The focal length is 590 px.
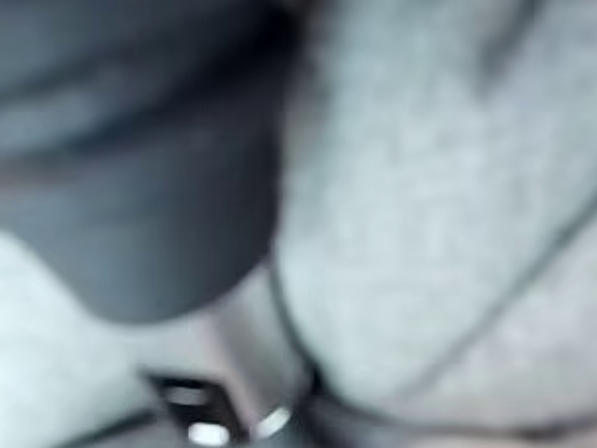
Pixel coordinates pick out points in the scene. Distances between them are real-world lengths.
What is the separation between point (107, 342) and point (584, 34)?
0.238 feet

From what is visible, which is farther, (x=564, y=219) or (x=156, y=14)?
(x=564, y=219)

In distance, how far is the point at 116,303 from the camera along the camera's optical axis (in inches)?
2.59

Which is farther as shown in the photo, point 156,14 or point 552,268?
point 552,268

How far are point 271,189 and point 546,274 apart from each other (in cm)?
3.6

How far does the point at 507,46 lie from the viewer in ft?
0.237

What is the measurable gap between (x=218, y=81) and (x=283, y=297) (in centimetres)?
3.2

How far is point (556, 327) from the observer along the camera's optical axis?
72 millimetres

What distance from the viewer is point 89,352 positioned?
0.083m

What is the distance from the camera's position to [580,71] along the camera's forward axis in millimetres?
71

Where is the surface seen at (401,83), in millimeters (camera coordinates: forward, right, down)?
(74, 13, -17)

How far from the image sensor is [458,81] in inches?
2.88

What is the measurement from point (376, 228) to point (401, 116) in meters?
0.014

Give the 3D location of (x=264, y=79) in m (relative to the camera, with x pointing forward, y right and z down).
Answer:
(0.061, -0.004, -0.015)

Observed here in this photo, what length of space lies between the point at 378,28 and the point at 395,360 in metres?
0.042

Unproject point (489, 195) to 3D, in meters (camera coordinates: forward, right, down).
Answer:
(0.074, 0.023, -0.003)

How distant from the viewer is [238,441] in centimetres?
8.6

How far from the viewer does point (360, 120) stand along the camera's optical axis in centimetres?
7.4

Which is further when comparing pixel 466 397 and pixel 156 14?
pixel 466 397

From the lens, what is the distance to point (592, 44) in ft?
0.231
